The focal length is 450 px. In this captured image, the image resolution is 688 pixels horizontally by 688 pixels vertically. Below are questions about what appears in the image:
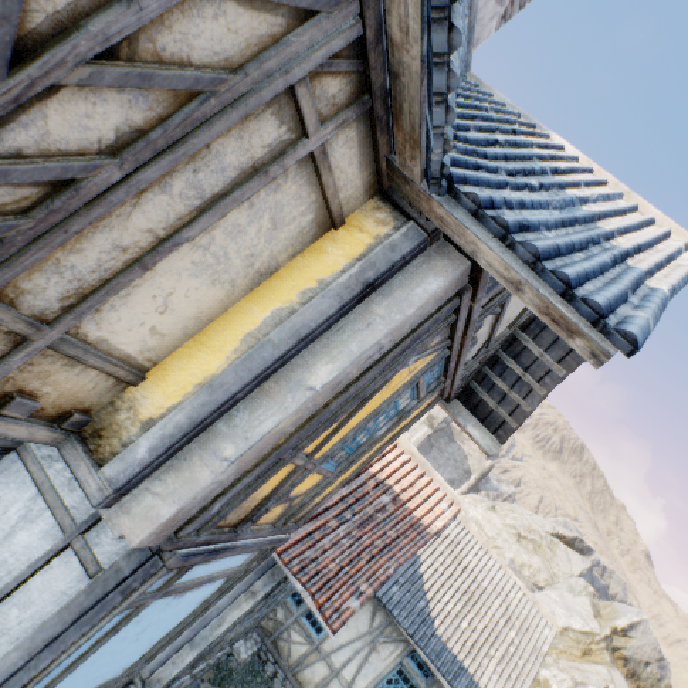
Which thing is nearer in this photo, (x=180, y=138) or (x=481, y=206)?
(x=180, y=138)

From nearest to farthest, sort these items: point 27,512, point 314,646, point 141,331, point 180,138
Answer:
point 180,138, point 141,331, point 27,512, point 314,646

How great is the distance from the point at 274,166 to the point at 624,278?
2546mm

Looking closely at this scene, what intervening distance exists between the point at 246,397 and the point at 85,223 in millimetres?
1452

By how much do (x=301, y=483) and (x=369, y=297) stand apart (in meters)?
2.21

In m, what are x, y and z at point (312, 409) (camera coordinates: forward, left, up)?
(3.33, 0.21, -0.48)

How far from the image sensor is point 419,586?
1151cm

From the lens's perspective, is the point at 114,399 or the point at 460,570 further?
the point at 460,570

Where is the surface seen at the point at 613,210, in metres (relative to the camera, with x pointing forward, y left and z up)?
(4.59, -2.84, 1.39)

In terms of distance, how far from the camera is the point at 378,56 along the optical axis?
2539mm

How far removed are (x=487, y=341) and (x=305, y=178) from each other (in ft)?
11.7

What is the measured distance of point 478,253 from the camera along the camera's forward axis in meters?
2.97

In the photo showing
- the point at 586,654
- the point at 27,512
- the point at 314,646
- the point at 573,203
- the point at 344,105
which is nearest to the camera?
the point at 344,105

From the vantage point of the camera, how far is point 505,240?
110 inches

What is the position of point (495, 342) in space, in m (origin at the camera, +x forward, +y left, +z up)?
(5.97, -2.07, 0.01)

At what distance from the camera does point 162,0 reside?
5.82 ft

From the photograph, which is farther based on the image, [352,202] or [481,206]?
[352,202]

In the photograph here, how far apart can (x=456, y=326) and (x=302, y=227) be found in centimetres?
168

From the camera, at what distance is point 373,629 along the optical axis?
11069 millimetres

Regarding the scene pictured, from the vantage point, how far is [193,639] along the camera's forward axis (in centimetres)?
758

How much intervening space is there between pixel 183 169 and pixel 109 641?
13.0ft

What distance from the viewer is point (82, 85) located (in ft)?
5.95

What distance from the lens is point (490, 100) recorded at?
5.83 meters
